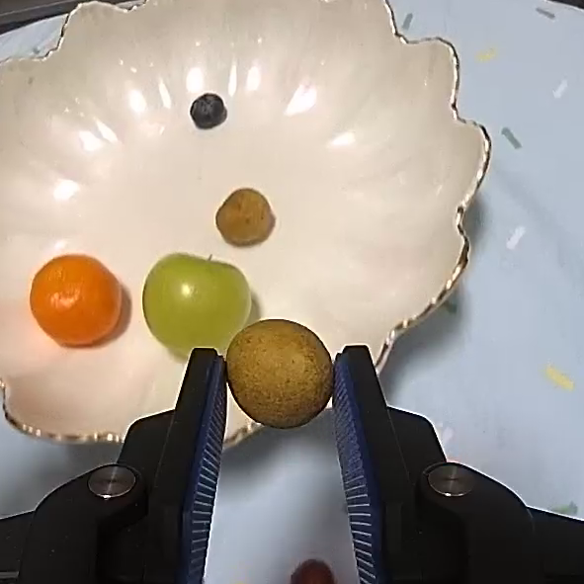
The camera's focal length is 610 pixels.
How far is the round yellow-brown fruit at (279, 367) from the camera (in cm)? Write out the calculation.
Real size ~ 2.2 cm
Edges: (279, 319), (279, 429)
Size in pixels = 429 - 319 = 110 px
Depth = focal length * real size / size in pixels = 610 * 2.2 / 110 = 12.2 cm
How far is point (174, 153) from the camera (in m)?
0.363
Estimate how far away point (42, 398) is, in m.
0.239
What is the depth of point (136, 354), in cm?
28.8
